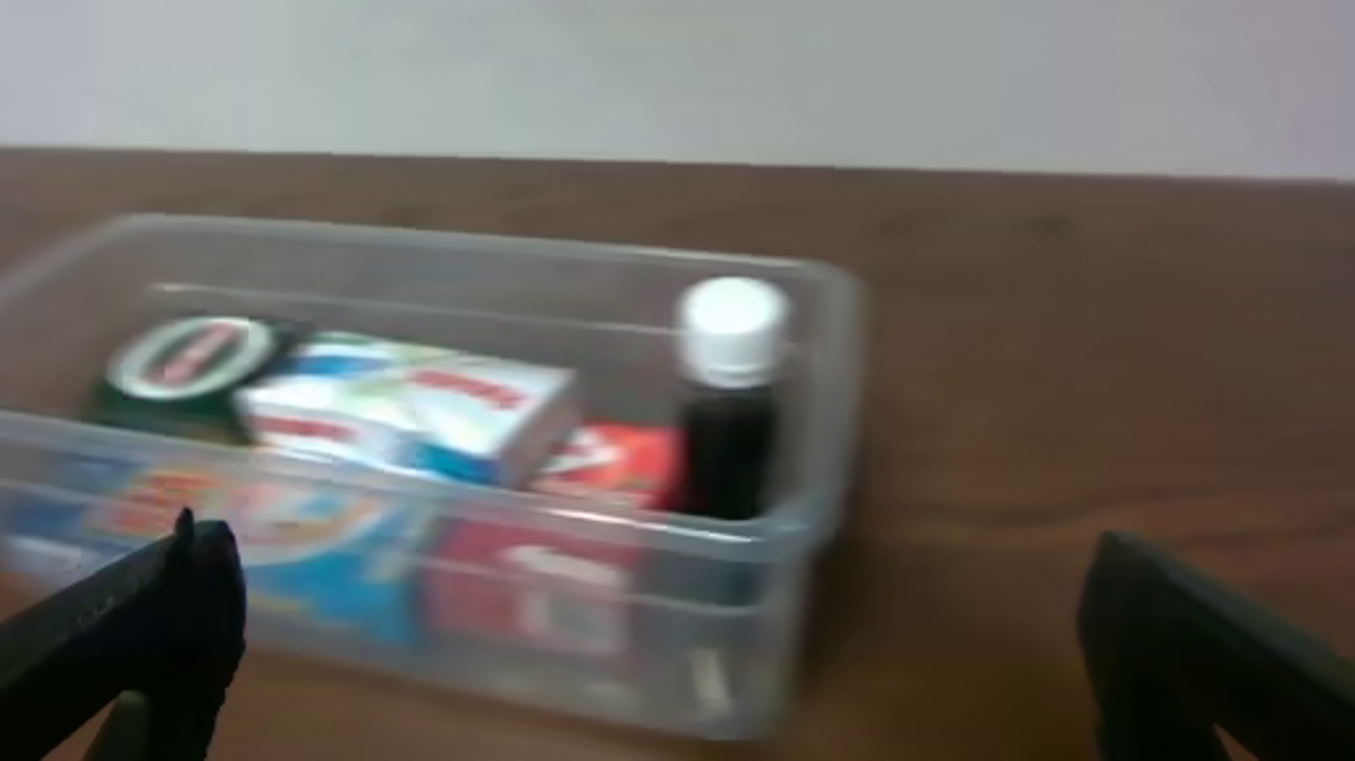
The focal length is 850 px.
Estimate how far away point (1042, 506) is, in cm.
32.4
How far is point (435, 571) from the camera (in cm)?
24.9
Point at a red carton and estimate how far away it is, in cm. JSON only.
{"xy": [542, 592], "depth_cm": 23.2}
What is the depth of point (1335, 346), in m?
0.397
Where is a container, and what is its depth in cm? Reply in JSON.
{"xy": [472, 299], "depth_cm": 33.5}
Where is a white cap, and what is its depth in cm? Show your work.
Location: (733, 307)
Edge pixels: (720, 384), (739, 279)
Apparent size = √((739 - 720)² + (384 - 279)²) = 107 px
Physical size ≈ 3.2 cm
Distance = focal length × physical size / apparent size = 850 × 3.2 / 107 = 25.4 cm
